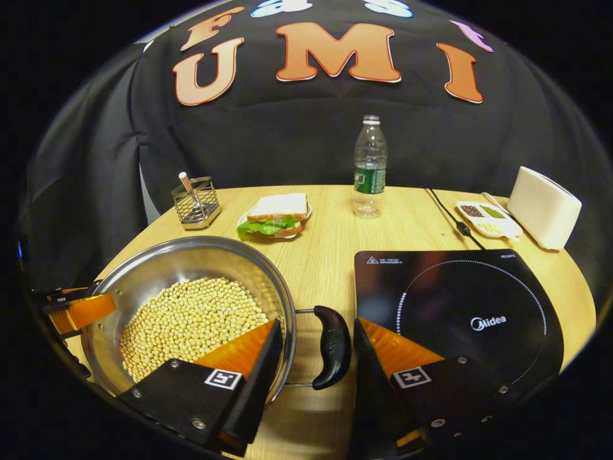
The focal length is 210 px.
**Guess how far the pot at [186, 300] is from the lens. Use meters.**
Estimated at 0.223 m.

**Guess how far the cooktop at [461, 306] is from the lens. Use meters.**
Estimated at 0.152 m.

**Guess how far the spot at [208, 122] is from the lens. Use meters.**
Estimated at 0.541 m.

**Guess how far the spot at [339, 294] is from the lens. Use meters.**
Estimated at 0.260 m.

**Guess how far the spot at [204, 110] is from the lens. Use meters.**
Estimated at 0.510 m.

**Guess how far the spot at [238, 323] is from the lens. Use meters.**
Estimated at 0.197 m.

